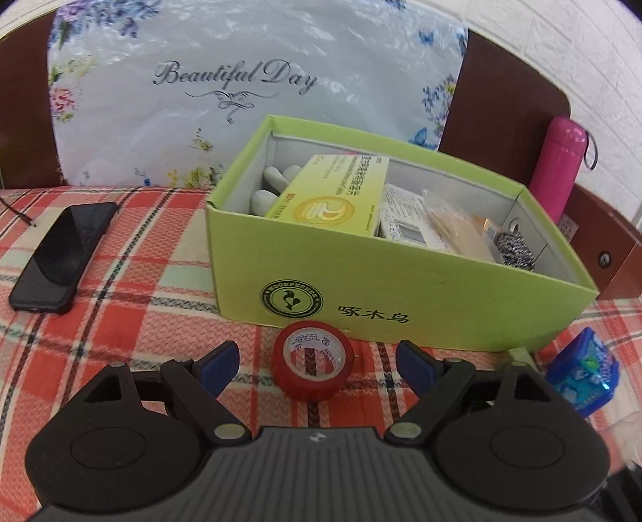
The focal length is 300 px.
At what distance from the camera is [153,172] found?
0.31 metres

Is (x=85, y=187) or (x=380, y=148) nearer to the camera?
(x=380, y=148)

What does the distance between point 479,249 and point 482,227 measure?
0.03m

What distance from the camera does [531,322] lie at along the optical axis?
175mm

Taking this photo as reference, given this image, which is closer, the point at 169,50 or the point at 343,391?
the point at 343,391

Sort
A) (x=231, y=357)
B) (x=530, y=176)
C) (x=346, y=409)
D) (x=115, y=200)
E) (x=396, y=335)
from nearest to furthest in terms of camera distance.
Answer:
(x=231, y=357) < (x=346, y=409) < (x=396, y=335) < (x=115, y=200) < (x=530, y=176)

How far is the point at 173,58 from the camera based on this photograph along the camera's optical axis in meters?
0.22

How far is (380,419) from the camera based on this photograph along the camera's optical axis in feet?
0.52

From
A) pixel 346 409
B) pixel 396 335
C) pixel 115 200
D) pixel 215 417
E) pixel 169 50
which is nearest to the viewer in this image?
pixel 215 417

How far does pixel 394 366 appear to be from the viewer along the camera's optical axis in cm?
18.6

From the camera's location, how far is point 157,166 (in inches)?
11.85

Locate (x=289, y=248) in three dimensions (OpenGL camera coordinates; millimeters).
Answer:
(-13, 11, -142)

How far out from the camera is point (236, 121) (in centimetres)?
28.0

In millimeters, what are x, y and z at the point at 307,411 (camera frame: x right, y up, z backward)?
(-5, -78, -155)

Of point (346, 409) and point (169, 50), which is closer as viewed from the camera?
point (346, 409)

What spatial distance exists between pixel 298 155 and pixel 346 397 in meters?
0.21

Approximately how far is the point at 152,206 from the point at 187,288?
0.13m

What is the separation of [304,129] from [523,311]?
0.757 feet

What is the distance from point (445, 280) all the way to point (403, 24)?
26.5cm

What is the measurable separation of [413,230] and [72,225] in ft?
1.01

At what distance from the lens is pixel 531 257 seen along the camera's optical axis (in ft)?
0.72

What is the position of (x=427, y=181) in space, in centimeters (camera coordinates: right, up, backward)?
(10.9, 8.9, -27.1)

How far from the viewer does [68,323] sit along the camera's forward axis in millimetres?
155
